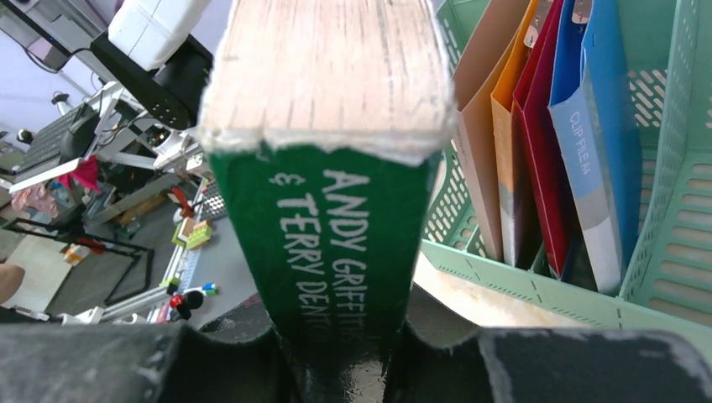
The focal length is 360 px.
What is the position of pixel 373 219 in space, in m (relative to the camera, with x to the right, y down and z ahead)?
(0.002, 0.002, 0.053)

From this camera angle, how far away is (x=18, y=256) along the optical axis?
316.0 centimetres

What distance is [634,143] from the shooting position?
42.0 cm

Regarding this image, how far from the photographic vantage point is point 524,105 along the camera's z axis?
22.5cm

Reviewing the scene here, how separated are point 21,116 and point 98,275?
1432 mm

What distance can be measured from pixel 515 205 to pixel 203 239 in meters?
0.829

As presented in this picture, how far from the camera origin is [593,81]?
23.4 cm

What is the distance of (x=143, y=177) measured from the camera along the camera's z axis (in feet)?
10.557

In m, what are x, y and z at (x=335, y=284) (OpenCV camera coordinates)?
(-0.004, 0.014, 0.064)

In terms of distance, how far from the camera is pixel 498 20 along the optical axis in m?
0.323

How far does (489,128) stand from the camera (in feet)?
0.905

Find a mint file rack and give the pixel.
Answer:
(672, 193)

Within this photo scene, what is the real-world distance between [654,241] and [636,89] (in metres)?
0.176

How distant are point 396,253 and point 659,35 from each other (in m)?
0.458

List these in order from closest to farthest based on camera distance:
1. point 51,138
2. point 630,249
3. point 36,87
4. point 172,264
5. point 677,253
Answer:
point 630,249, point 677,253, point 51,138, point 172,264, point 36,87

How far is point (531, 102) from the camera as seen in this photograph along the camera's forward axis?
216 mm

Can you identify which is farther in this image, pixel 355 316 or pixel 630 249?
pixel 630 249

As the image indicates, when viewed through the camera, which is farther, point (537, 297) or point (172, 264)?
point (172, 264)
